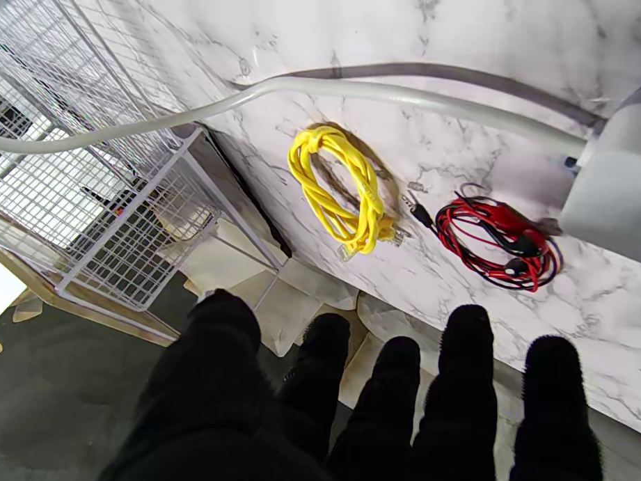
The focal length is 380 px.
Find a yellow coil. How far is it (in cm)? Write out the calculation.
Location: (361, 228)
Endpoints: (307, 130), (374, 244)
Size in pixels = sqrt((374 - 307)^2 + (244 - 130)^2) = 132 px
Physical size ≈ 8.7 cm
Depth = focal length * physical size / size in pixels = 380 * 8.7 / 132 = 25.0 cm
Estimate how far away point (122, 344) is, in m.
0.872
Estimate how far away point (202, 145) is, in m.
0.339
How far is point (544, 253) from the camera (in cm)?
20.9
